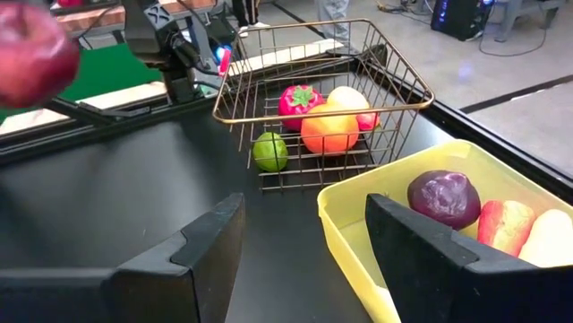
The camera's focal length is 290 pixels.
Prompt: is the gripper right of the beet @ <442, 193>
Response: no

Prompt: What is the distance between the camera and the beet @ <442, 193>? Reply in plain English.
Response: The camera is 11.0 inches from the beet @ <442, 193>.

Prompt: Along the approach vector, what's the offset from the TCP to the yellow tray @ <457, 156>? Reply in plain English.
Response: Estimated 8.1 inches.

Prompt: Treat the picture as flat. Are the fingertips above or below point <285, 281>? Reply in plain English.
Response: The fingertips appear above point <285, 281> in the picture.

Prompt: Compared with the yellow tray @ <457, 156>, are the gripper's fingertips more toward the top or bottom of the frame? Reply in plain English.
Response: The gripper's fingertips are closer to the bottom edge than the yellow tray @ <457, 156>.

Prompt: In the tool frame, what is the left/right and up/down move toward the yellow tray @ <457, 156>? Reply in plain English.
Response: In gripper coordinates, pointing the fingers straight at the yellow tray @ <457, 156> calls for a shift of 7.0 inches to the right and 2.1 inches down.

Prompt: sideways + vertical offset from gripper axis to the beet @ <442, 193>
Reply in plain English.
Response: To line the gripper up with the beet @ <442, 193> in its own frame, it should move 5.5 inches to the right and 2.9 inches down.

